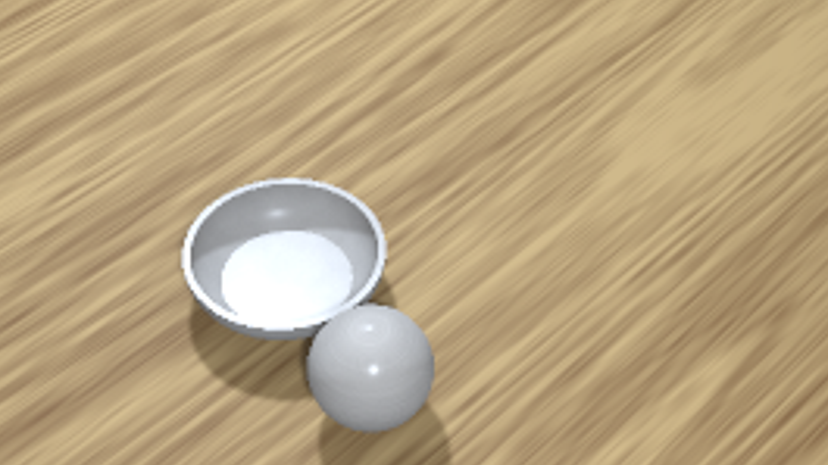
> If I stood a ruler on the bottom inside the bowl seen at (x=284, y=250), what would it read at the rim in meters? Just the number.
0.021
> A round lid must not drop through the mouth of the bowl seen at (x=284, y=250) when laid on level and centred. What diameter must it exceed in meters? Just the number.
0.091
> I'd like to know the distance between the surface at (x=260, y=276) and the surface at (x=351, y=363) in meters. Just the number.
0.111
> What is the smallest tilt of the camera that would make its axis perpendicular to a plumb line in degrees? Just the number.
47
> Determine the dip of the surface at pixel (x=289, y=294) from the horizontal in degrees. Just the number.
0
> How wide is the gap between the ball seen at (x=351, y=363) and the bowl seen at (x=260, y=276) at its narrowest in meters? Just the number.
0.007
